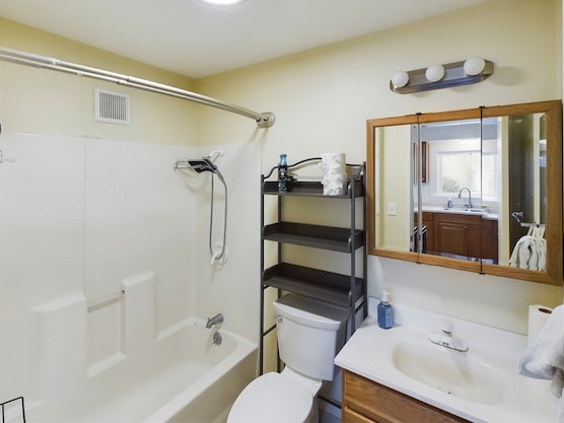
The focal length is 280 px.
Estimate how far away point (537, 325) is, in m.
1.12
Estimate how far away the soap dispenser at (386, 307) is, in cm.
152.1
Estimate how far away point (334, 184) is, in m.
1.56
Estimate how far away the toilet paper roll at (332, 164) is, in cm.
158.9
